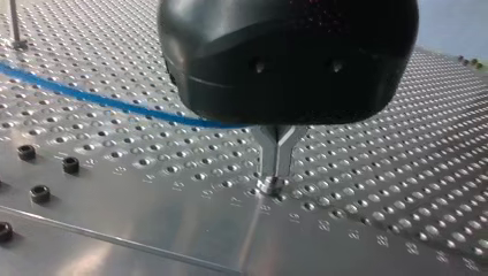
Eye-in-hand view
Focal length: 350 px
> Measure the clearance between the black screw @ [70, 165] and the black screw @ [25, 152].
0.02 m
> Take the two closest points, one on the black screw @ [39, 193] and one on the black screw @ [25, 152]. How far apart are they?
0.03 m
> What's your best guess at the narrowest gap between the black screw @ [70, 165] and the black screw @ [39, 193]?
0.02 m
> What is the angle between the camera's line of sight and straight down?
59°
